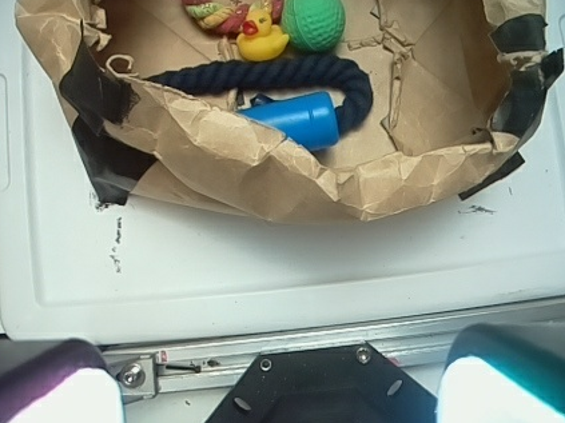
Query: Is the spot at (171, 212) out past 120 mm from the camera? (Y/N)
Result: Y.
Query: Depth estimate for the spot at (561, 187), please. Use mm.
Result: 287 mm.
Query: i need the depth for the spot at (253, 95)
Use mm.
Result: 287 mm.
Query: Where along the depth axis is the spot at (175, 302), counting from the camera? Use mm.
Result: 276 mm.
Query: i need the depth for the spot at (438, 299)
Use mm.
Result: 279 mm.
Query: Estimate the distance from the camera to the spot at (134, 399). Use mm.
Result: 273 mm.
